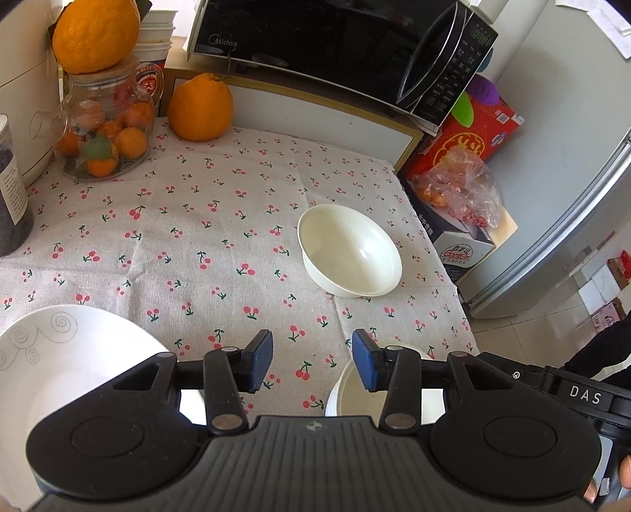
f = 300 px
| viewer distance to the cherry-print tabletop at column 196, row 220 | 0.271 meters |
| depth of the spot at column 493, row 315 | 0.824 meters |
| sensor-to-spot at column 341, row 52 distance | 0.332 meters |
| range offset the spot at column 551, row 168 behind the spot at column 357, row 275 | 0.232 meters |
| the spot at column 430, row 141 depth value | 0.644 meters |
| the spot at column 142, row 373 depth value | 0.078 meters |
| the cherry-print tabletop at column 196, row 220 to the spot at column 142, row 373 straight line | 0.218 meters |
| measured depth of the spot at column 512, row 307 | 0.826 meters |
